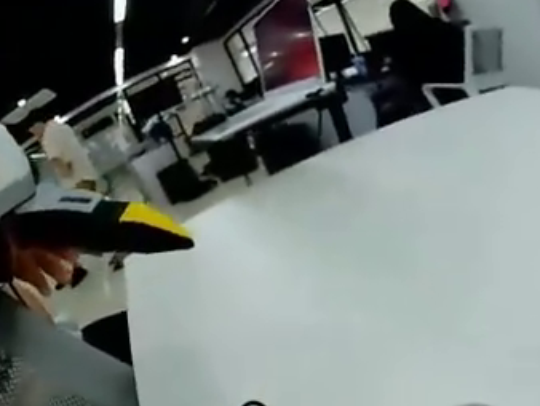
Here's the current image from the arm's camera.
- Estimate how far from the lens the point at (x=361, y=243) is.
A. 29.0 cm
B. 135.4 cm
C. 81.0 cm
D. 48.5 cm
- A
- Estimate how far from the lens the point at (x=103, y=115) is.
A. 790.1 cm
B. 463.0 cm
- B
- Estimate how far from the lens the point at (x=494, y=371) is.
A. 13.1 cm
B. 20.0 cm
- A
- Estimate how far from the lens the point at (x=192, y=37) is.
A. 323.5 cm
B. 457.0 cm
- B
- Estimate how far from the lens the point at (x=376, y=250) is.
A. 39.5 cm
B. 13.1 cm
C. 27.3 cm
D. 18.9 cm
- C
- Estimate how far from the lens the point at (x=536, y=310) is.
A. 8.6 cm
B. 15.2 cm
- B
